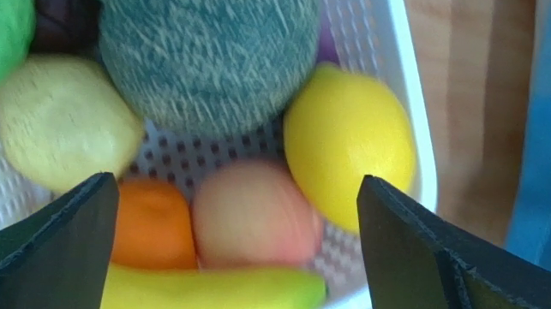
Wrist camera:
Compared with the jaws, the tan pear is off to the left.
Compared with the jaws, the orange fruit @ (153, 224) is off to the left.
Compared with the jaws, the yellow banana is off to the left.
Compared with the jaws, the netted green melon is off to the left.
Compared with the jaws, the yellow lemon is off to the right.
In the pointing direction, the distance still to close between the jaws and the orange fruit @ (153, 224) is 60 millimetres.
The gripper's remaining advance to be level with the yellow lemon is 86 millimetres.
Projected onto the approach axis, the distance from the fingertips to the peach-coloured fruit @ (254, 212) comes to 67 millimetres.
